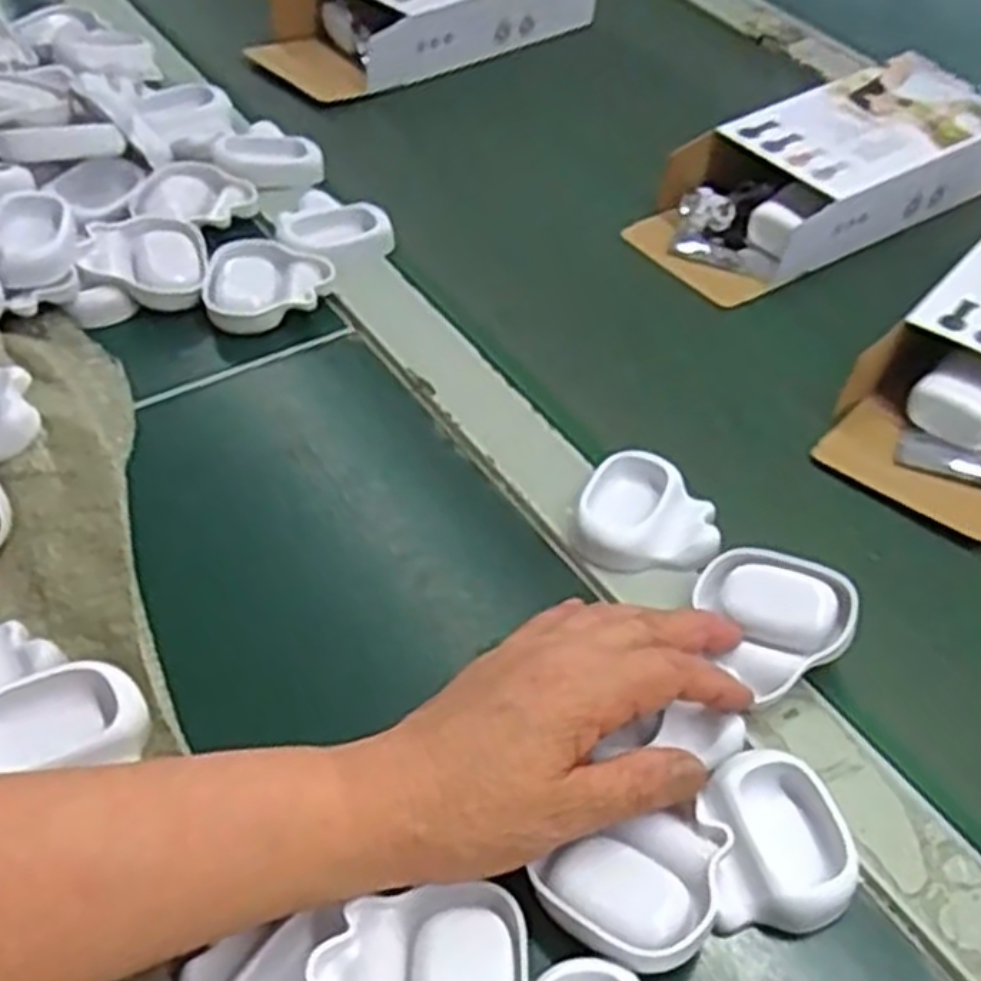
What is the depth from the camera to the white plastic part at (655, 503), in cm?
46.7
